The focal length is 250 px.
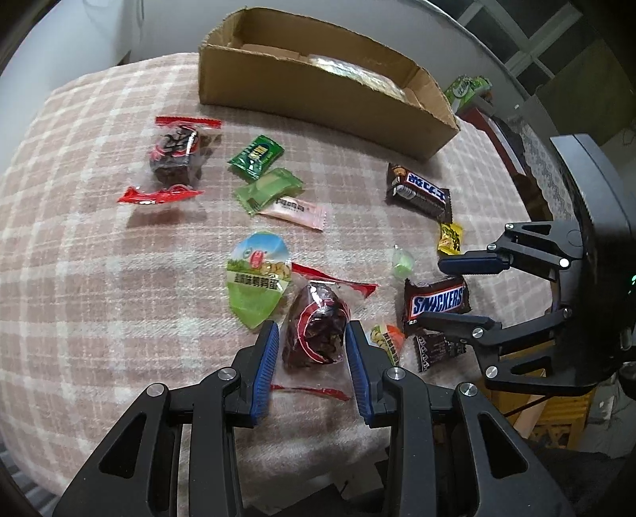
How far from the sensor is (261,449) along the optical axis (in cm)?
10.9

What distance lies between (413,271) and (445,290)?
1.22 inches

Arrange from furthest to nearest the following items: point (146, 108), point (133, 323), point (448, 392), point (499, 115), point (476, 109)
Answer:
point (499, 115), point (476, 109), point (146, 108), point (133, 323), point (448, 392)

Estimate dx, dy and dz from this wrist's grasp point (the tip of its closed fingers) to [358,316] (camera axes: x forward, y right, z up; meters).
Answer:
(0.025, 0.030, 0.001)

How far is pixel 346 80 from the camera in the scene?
0.15m

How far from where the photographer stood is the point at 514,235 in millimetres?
143

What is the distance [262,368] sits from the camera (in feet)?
0.27

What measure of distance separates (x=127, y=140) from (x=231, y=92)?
0.10 meters

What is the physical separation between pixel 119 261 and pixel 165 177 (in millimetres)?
60

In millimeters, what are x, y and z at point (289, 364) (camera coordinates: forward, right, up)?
(131, -14, -57)

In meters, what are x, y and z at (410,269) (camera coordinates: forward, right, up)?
(0.181, 0.076, -0.003)

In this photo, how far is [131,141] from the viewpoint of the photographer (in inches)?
5.41

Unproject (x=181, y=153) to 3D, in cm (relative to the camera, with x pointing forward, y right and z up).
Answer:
(12.1, -7.9, 6.6)

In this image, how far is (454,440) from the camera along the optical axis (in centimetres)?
5.2

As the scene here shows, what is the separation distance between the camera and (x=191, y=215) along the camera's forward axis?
0.14m

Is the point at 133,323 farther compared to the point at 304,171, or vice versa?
the point at 304,171

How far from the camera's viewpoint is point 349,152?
20.4cm

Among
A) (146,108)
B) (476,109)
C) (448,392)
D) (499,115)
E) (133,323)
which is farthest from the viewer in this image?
(499,115)

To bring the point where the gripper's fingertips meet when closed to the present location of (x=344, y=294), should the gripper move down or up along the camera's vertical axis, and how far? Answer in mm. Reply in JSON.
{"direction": "up", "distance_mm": 20}

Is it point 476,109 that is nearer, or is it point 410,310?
point 410,310

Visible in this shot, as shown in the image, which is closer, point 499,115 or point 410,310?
point 410,310

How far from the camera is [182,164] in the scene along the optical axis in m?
0.12

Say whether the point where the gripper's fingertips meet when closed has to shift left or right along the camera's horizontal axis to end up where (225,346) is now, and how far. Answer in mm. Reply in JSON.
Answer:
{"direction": "left", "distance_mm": 48}

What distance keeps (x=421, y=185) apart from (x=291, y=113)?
132mm

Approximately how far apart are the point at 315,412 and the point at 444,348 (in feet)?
0.35

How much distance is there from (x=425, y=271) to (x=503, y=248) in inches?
2.72

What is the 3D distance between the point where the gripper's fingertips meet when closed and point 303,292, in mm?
24
